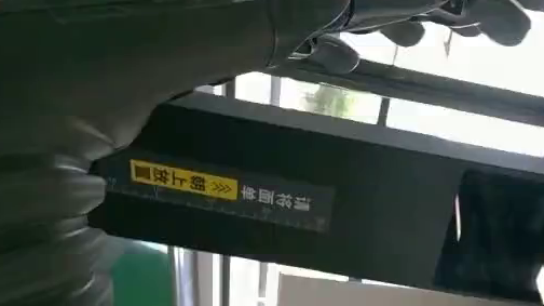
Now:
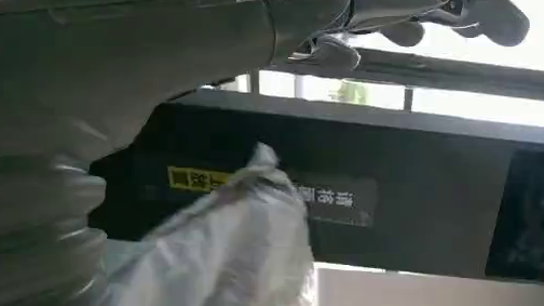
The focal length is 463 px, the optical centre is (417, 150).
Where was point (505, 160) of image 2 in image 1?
[457, 178]
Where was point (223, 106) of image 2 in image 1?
[194, 107]
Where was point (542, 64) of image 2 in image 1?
[517, 85]
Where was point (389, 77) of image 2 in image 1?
[368, 87]
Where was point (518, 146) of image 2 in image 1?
[470, 166]
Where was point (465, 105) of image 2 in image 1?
[441, 119]
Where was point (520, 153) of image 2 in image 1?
[471, 172]
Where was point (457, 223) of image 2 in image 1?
[409, 234]
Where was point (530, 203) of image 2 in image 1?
[479, 220]
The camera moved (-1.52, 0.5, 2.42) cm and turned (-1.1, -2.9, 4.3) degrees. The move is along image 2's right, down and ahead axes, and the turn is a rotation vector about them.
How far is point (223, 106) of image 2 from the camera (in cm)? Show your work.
In image 1: (194, 107)
Lens distortion: small
Without the rotation = (194, 107) rotated by (1.1, 2.9, -4.3) degrees = (219, 115)
Shift in y = 115 − 106 = 9 px, too small to triangulate
Depth ≈ 37.4 cm
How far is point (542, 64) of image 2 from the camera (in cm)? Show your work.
In image 1: (517, 85)
Lens distortion: small
Without the rotation = (517, 85) rotated by (1.1, 2.9, -4.3) degrees = (537, 67)
Shift in x = 537 − 542 = -5 px, too small to triangulate
Depth ≈ 183.7 cm
